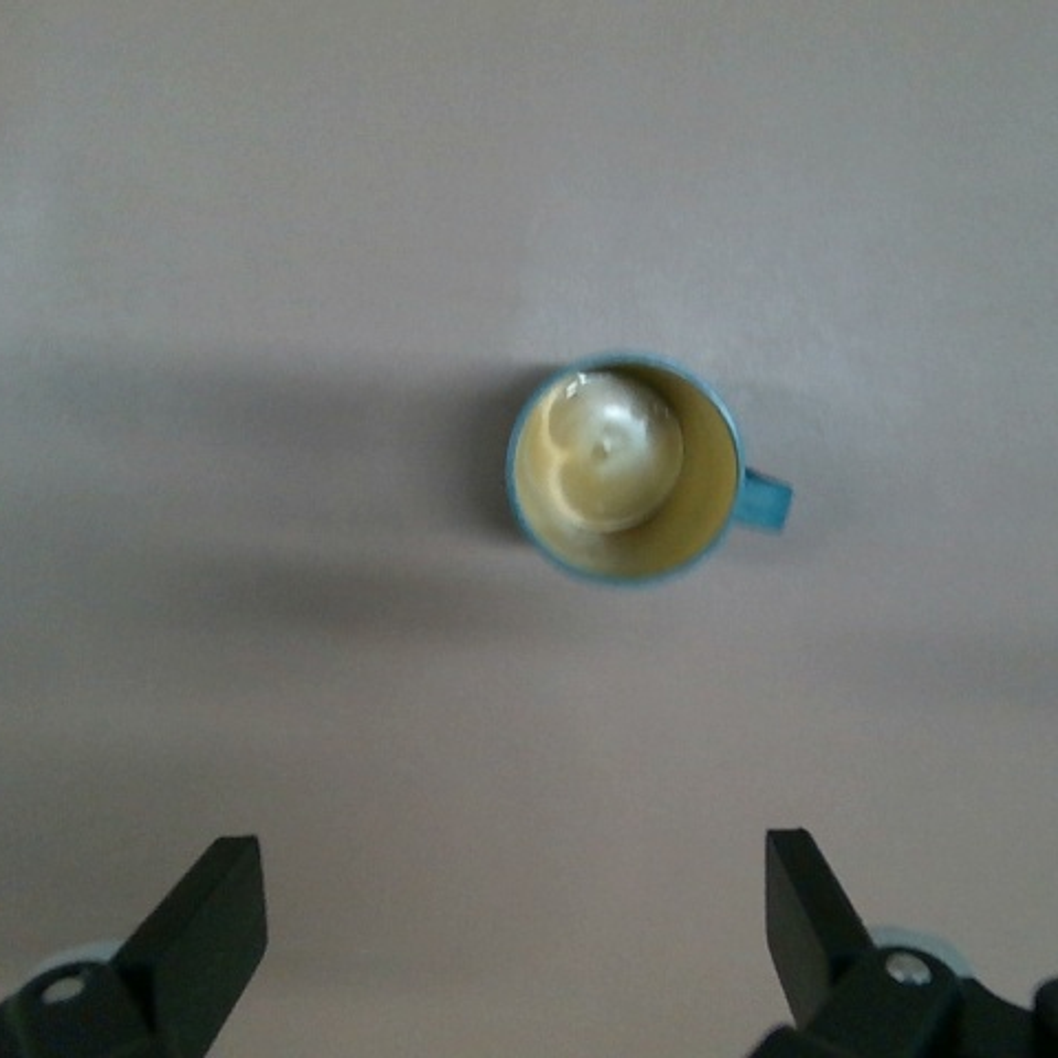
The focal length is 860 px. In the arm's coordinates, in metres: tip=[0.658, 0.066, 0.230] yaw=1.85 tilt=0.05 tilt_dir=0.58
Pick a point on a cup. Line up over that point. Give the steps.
Cup: pixel (629, 479)
Spot straight below the gripper: (538, 581)
Gap right in the image ≈ 0.041 m
Gap up in the image ≈ 0.046 m
Image right, in the arm's axes = (cos(yaw), sin(yaw)) = (cos(1.85), sin(1.85)) = (-0.276, 0.961)
Image up, in the arm's axes = (-sin(yaw), cos(yaw)) = (-0.961, -0.276)
Move = gap right * image right + gap up * image up = 0.041 * (-0.276, 0.961) + 0.046 * (-0.961, -0.276) = (-0.056, 0.027) m
Target = tip + move = (0.658, 0.066) + (-0.056, 0.027) = (0.602, 0.093) m
Length of the move = sqrt((-0.056)^2 + 0.027^2) = 0.062 m
Lined up already (within 0.02 m)? 0.062 >= 0.02, so no
